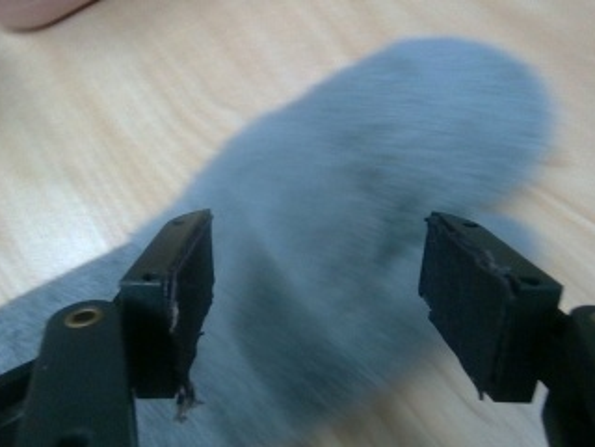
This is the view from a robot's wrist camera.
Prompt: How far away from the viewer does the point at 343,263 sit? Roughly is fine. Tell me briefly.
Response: It's about 6in away.

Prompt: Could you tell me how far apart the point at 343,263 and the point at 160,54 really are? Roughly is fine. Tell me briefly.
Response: 6in

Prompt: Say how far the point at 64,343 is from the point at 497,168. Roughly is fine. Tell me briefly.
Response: It's about 6in.

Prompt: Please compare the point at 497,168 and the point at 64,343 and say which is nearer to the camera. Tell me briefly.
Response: The point at 64,343 is in front.

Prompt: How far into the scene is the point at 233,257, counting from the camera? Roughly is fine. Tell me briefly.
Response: 6in from the camera.

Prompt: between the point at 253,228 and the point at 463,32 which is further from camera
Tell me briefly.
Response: The point at 463,32.

